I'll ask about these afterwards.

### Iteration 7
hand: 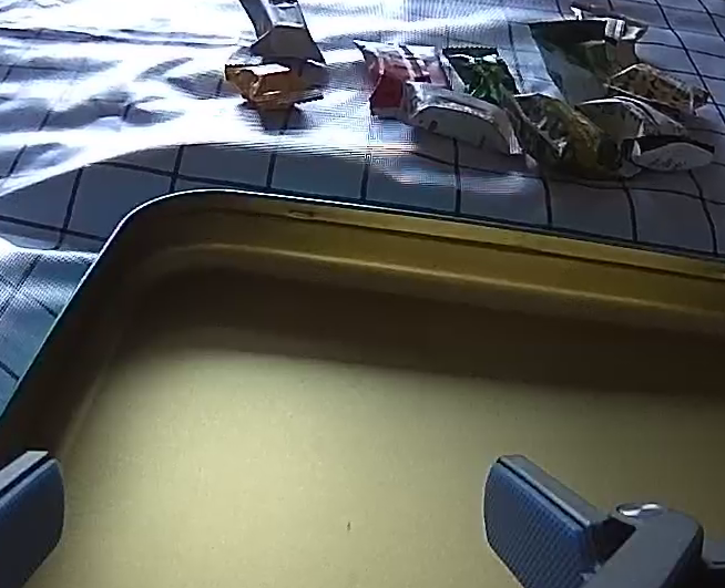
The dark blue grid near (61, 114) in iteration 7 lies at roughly 399 millimetres from the camera.
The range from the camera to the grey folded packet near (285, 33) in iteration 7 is 442 millimetres.

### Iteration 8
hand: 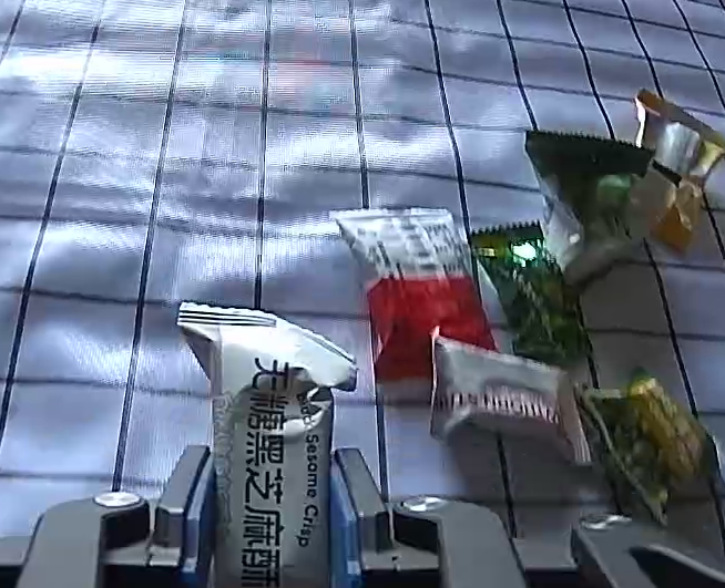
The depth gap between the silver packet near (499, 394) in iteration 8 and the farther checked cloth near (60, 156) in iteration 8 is 51 millimetres.
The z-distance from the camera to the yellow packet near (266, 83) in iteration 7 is 402 millimetres.
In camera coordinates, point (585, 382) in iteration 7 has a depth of 311 millimetres.
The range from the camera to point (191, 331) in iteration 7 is 308 millimetres.
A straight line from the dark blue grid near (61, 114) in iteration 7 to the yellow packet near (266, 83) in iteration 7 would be 107 millimetres long.
